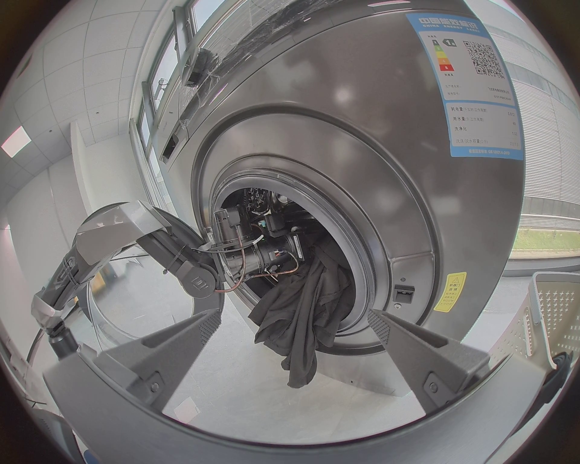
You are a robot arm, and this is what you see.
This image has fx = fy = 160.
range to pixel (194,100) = 15.4 centimeters
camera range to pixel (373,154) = 10.0 centimeters
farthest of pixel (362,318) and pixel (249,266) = Pixel (249,266)
